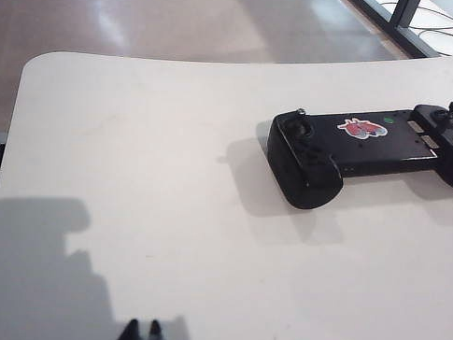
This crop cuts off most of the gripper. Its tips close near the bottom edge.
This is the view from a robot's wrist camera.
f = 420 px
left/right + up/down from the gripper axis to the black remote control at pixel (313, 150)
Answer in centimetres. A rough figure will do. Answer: right 13 and down 10
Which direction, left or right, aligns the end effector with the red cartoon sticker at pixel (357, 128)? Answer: right
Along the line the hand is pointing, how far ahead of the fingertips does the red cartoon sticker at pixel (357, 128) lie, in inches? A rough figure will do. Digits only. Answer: 14
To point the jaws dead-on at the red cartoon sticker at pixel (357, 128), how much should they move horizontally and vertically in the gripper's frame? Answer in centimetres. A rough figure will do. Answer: right 19 and down 10
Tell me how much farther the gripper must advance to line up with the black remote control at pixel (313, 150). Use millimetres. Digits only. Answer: 294
